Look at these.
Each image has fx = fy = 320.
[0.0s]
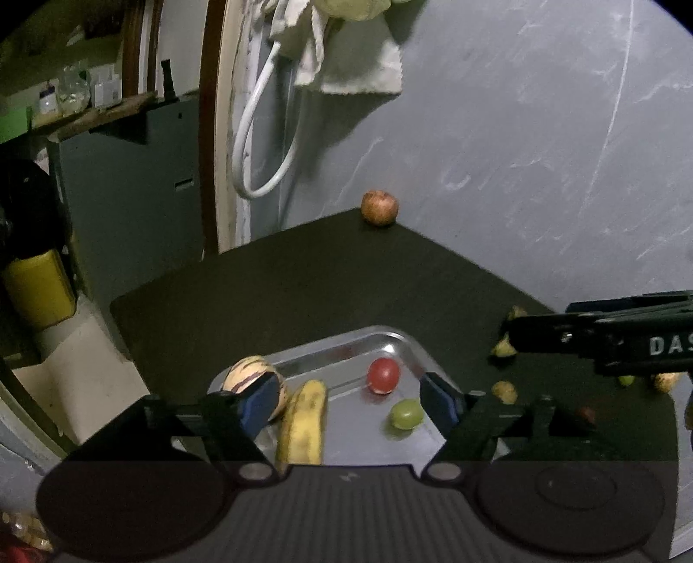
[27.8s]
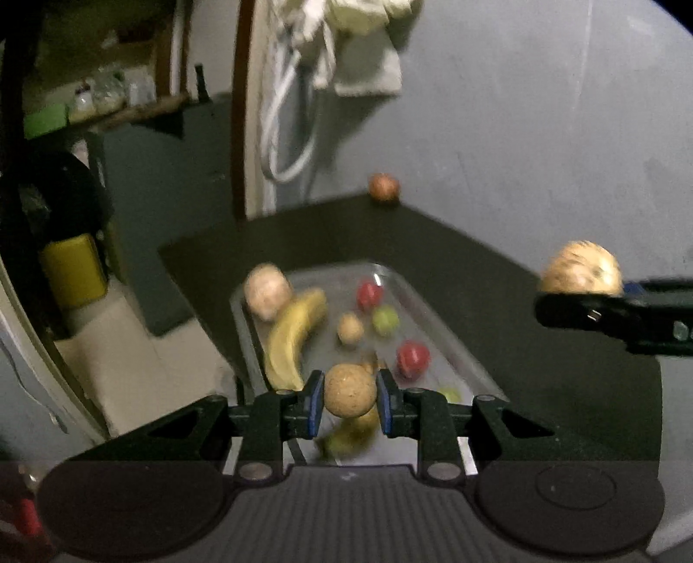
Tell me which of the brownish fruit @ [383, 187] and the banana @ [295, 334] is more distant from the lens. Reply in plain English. The brownish fruit is deeper.
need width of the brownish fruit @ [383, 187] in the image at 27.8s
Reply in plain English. It measures about 64 millimeters.
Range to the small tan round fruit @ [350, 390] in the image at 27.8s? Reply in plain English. 137 millimeters or so.
